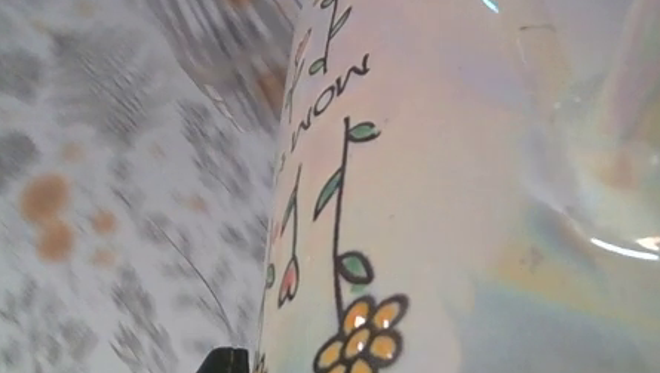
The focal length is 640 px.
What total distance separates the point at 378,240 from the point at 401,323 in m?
0.013

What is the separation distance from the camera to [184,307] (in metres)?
0.409

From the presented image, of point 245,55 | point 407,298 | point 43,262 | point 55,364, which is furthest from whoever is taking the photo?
point 245,55

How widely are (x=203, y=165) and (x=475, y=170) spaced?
383mm

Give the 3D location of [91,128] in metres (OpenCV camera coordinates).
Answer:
(-0.189, -0.046, 0.487)

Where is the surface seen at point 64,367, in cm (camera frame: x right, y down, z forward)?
(-17.1, 11.7, 40.1)

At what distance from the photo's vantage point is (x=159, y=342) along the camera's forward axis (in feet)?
1.314

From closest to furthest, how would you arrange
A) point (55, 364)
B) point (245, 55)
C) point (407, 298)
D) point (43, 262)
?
point (407, 298)
point (55, 364)
point (43, 262)
point (245, 55)

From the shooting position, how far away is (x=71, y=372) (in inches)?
15.70

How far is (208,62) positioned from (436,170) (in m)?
0.435

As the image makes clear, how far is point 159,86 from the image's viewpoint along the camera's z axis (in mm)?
496

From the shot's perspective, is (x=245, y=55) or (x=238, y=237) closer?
(x=238, y=237)

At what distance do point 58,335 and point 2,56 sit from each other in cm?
27.2

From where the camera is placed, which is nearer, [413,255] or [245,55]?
[413,255]

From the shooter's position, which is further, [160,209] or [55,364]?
[160,209]

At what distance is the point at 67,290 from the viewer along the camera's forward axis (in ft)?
1.395

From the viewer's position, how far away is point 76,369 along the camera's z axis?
39.9 cm

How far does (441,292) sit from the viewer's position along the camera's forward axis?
0.256 feet

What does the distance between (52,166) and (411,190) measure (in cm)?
44.8

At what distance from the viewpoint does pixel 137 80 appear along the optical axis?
1.645ft

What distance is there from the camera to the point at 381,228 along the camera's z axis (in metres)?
0.086

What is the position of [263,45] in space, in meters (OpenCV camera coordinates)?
(-0.054, -0.113, 0.500)

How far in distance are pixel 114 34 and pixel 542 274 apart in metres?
0.517
